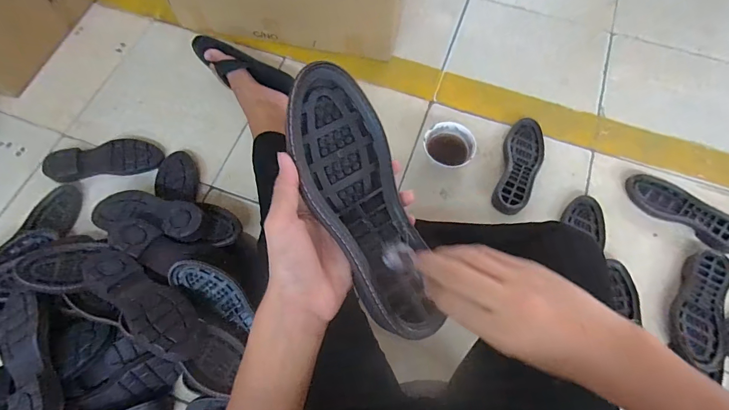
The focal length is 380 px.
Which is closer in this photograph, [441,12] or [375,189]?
[375,189]

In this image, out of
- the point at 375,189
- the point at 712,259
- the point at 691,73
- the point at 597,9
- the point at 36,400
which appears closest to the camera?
the point at 375,189

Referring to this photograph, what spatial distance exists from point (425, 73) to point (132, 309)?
0.82 meters

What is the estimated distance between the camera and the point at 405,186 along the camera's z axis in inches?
33.57

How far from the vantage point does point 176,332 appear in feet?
1.99

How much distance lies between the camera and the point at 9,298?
66.7cm

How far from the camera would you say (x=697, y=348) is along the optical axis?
0.69m

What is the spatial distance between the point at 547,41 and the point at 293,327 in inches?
42.63

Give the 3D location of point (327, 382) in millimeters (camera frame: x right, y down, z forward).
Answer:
(-39, 190, 404)

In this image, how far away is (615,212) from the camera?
2.714 feet

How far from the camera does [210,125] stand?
94.1 centimetres

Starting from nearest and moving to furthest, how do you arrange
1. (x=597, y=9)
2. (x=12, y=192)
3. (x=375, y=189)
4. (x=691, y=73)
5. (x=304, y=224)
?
1. (x=304, y=224)
2. (x=375, y=189)
3. (x=12, y=192)
4. (x=691, y=73)
5. (x=597, y=9)

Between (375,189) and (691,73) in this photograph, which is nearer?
(375,189)

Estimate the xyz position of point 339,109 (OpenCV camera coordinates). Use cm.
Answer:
(-2.3, -8.6, 34.2)

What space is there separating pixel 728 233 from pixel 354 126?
90.6cm

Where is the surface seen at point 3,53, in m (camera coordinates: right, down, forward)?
(-0.811, -0.341, 0.851)

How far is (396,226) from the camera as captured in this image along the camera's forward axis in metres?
0.33

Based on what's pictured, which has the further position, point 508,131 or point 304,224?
point 508,131

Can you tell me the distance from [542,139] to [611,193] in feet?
0.63

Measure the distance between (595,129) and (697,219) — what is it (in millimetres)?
287

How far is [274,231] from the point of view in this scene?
0.29 m

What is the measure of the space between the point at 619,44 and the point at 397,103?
2.127 feet

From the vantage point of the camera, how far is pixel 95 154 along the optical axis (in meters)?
0.85
